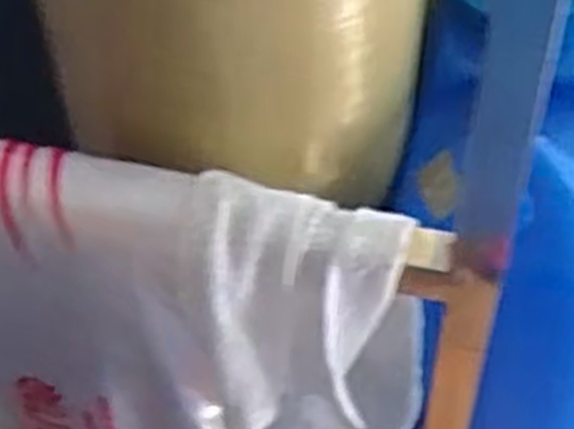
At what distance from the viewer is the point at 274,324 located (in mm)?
637

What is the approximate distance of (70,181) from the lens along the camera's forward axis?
2.094ft

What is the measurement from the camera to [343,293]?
1.997 ft

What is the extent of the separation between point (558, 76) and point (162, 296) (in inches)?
13.75

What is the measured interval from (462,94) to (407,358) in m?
0.207

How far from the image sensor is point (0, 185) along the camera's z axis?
644 mm

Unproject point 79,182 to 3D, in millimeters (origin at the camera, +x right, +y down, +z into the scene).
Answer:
(-120, -18, 636)

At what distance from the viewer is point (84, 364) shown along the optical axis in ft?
2.287

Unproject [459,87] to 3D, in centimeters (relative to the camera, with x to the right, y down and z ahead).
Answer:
(13.1, -9.6, 78.6)

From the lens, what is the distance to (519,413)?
832mm

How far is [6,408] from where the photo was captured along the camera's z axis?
2.506 ft

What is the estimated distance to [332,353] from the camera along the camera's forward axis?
61.7 centimetres

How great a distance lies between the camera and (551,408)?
2.663 ft

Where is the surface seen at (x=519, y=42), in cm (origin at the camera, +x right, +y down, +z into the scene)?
(17.8, -13.2, 78.7)
